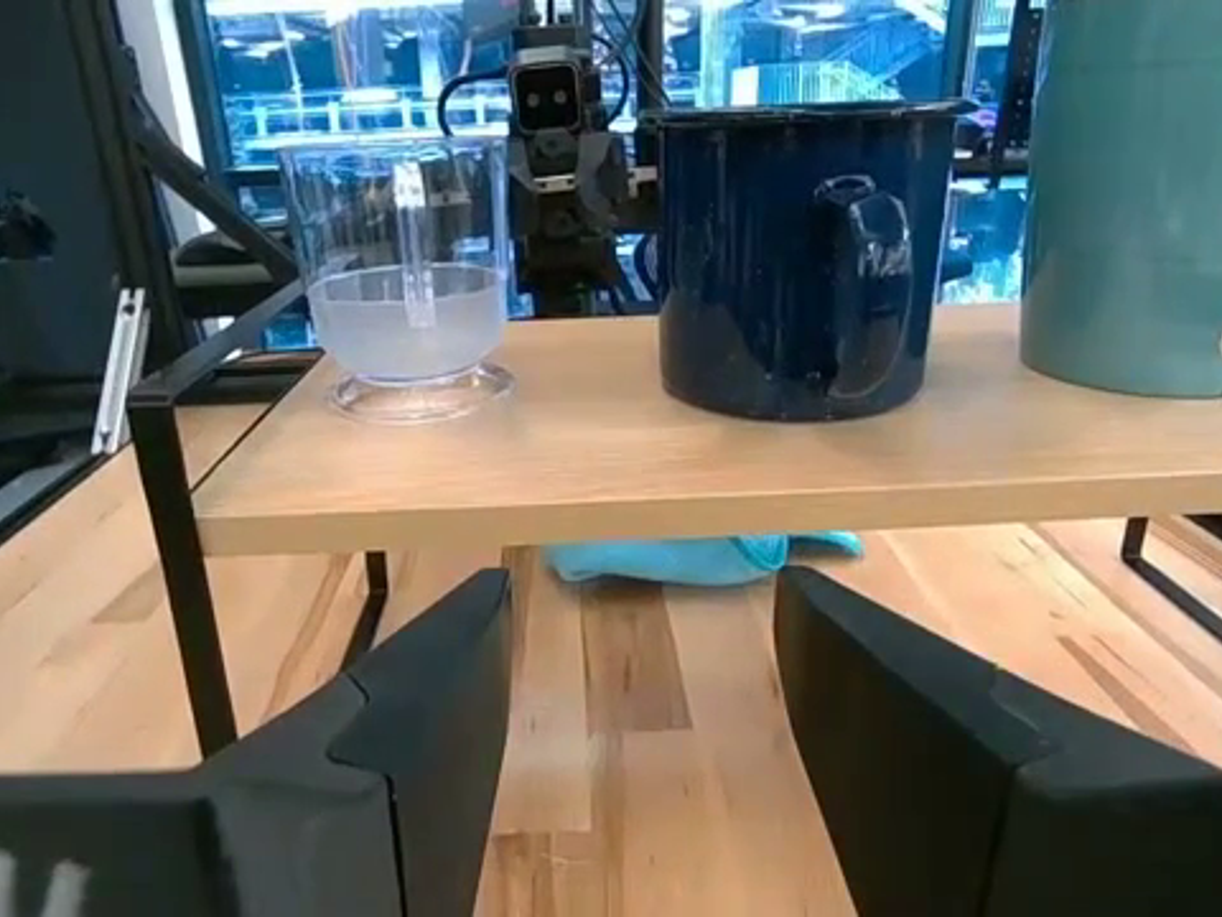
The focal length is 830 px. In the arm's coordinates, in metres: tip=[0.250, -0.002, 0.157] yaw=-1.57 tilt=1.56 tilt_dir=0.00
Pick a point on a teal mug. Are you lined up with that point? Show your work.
Teal mug: pixel (1197, 154)
Where the gripper would land if lowered straight down: below the picture
Gap right in the picture ~ 0.166 m
Gap up in the picture ~ 0.152 m
Picture right, in the arm's axes = (cos(yaw), sin(yaw)) = (cos(-1.57), sin(-1.57)) = (0.001, -1.000)
Picture up, in the arm's axes = (-sin(yaw), cos(yaw)) = (1.000, 0.001)
Move = gap right * picture right + gap up * picture up = 0.166 * (0.001, -1.000) + 0.152 * (1.000, 0.001) = (0.152, -0.166) m
Goal = tip + move = (0.250, -0.002) + (0.152, -0.166) = (0.402, -0.168) m
Length of the move = sqrt(0.152**2 + (-0.166)**2) = 0.225 m
Lined up (within 0.02 m)? 0.225 >= 0.02, so no
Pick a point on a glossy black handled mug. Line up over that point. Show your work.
Glossy black handled mug: pixel (805, 189)
Where the gripper would land if lowered straight down: below the picture
Gap right in the picture ~ 0.051 m
Gap up in the picture ~ 0.136 m
Picture right, in the arm's axes = (cos(yaw), sin(yaw)) = (cos(-1.57), sin(-1.57)) = (0.001, -1.000)
Picture up, in the arm's axes = (-sin(yaw), cos(yaw)) = (1.000, 0.001)
Move = gap right * picture right + gap up * picture up = 0.051 * (0.001, -1.000) + 0.136 * (1.000, 0.001) = (0.136, -0.051) m
Goal = tip + move = (0.250, -0.002) + (0.136, -0.051) = (0.386, -0.053) m
Length of the move = sqrt(0.136**2 + (-0.051)**2) = 0.145 m
Lined up already (within 0.02 m)? 0.145 >= 0.02, so no
